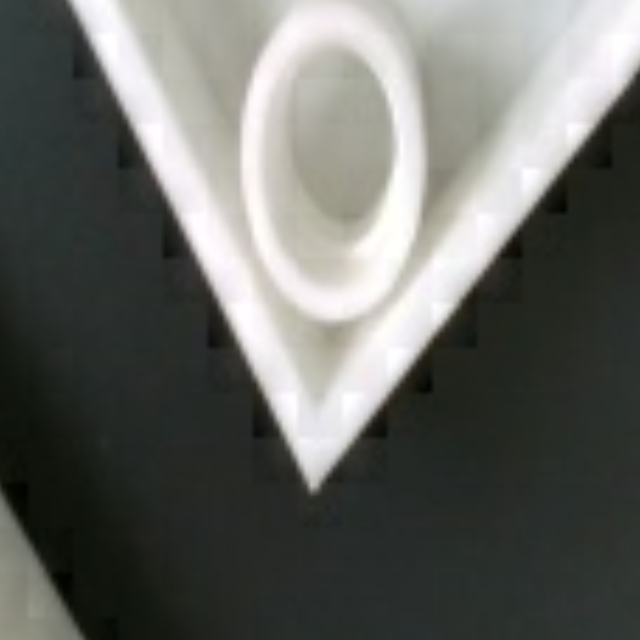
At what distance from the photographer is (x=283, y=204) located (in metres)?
0.155

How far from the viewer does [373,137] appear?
0.165 m

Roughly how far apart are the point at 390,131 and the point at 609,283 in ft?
0.156

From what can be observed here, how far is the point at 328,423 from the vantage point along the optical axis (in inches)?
5.83

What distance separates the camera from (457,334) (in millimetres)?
176

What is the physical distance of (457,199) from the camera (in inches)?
5.97

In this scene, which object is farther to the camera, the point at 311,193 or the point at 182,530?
the point at 182,530

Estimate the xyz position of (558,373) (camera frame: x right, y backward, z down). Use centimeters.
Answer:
(4.8, -17.5, 0.6)

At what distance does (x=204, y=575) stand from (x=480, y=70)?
8.3 centimetres

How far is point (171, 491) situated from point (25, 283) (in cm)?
3.6

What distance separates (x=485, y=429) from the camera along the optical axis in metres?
0.179

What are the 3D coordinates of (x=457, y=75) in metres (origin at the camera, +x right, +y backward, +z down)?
(0.026, -0.165, -0.026)

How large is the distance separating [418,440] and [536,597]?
0.032 m

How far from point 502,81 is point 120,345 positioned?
82 millimetres

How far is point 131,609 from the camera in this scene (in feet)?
0.637

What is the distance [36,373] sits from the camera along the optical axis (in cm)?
18.8

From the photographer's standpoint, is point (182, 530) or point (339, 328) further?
point (182, 530)

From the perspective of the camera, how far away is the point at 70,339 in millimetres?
186

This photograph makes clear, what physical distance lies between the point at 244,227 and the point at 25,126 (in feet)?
0.173

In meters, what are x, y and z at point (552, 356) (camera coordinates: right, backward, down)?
(0.047, -0.175, 0.004)

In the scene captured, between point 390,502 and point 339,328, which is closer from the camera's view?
point 339,328
